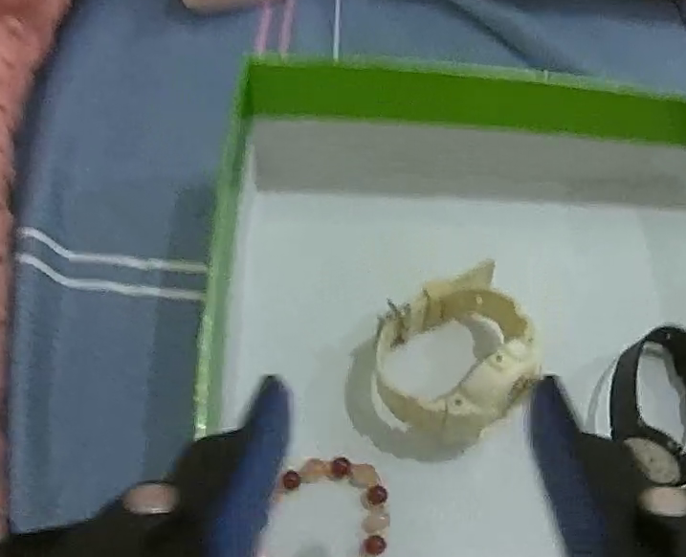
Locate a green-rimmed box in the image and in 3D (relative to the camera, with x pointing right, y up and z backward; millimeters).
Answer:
(502, 90), at (65, 77, -228)

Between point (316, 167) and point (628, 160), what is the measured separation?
154 millimetres

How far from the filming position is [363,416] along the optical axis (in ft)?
0.76

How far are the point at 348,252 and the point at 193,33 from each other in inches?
6.94

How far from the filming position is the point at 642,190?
0.928ft

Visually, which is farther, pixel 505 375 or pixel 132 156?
pixel 132 156

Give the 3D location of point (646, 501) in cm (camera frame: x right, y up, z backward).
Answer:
(4.3, -3.3, -7.3)

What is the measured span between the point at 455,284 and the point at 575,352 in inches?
2.61

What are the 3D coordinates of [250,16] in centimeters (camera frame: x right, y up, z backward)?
(-6.0, 16.0, -33.6)

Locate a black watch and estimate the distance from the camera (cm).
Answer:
[670, 406], 23.6 cm

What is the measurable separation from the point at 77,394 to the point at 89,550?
176 millimetres

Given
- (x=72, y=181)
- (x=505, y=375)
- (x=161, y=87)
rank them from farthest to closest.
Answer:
(x=161, y=87)
(x=72, y=181)
(x=505, y=375)

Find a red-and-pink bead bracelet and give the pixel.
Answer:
(325, 535)

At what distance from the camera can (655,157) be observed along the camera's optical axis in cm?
26.0

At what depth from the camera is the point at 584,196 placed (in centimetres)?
28.3

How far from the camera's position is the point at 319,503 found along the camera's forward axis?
8.40 inches

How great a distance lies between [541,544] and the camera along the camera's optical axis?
0.21m

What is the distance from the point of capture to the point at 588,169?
0.885ft

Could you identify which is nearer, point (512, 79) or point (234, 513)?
point (234, 513)

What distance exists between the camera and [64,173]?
26.9cm

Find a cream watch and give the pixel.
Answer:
(454, 367)
